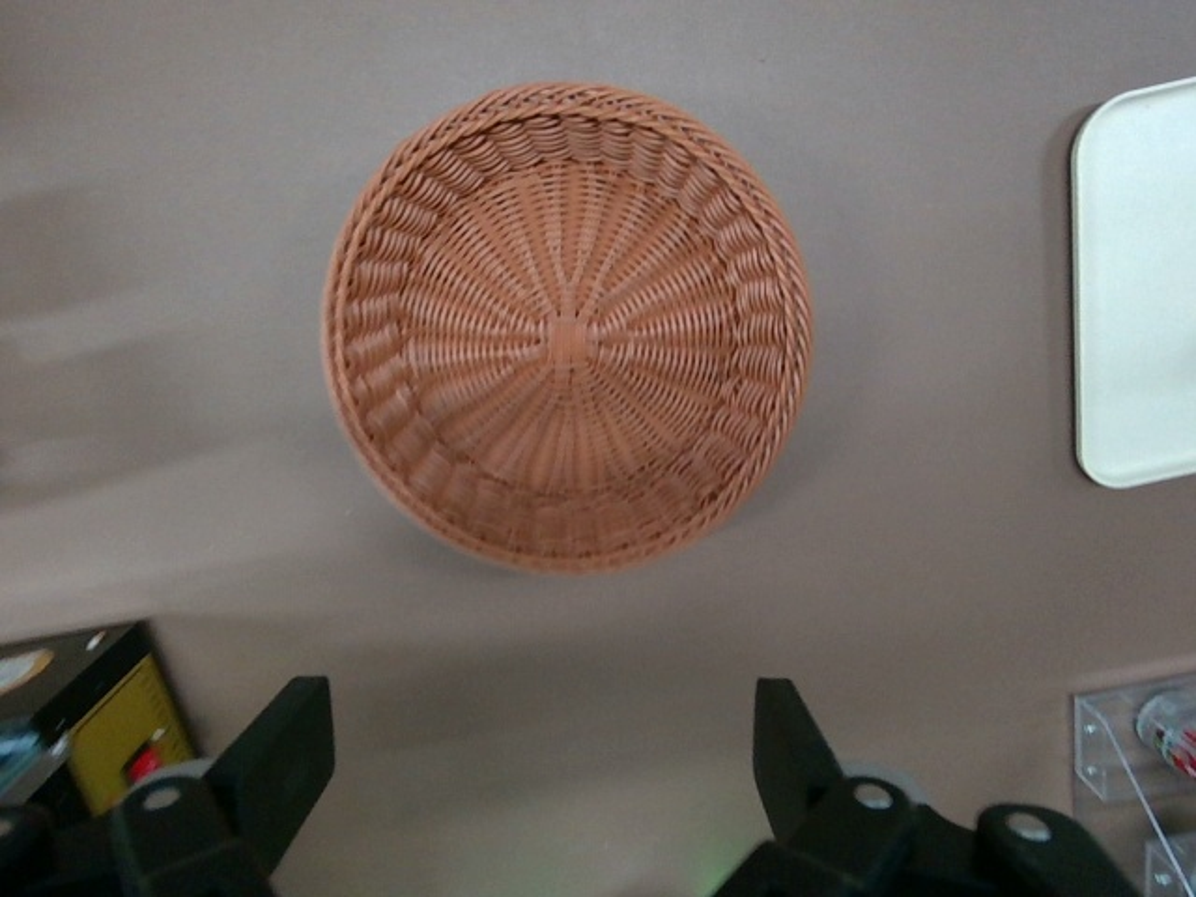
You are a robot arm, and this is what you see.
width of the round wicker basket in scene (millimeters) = 287
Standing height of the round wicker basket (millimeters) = 58
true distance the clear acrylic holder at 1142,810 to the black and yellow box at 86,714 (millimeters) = 804
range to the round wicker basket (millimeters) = 473
